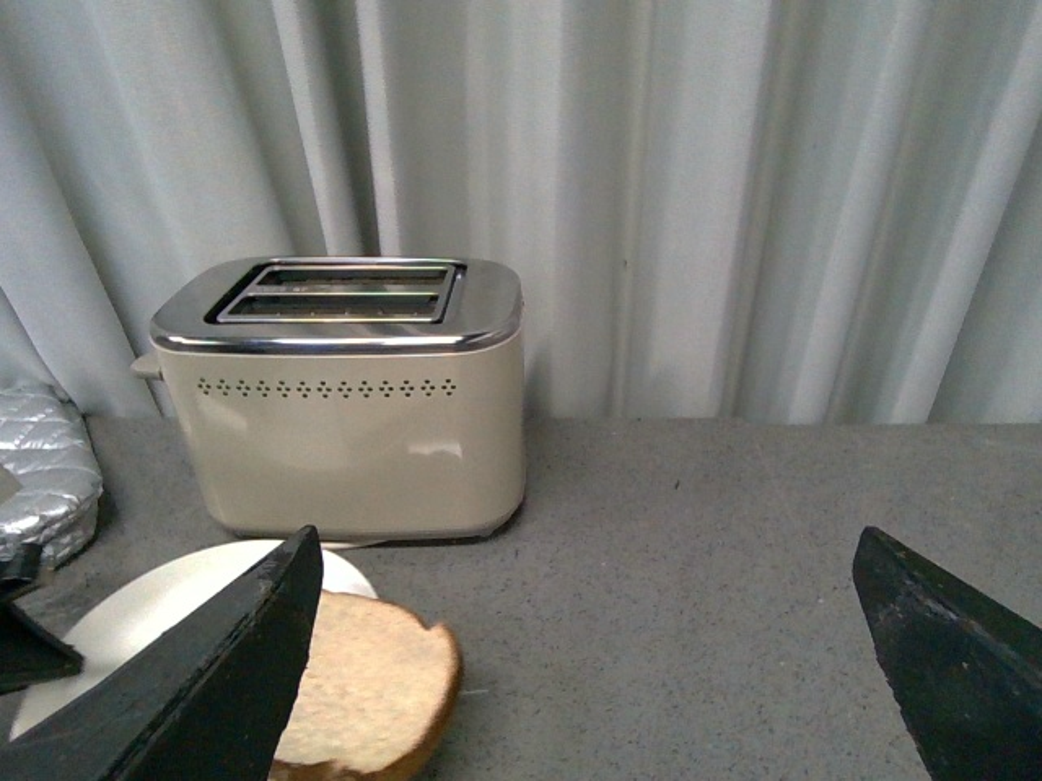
The plate at [168, 593] is placed, relative to the toaster, to the left in this shot.
Since the bread won't move, the plate at [168, 593] must go to the right in the image to meet it.
The way the toaster must go, vertically in the frame, to land at the bread is down.
the on-screen vertical direction for getting the toaster to the plate at [168, 593] is down
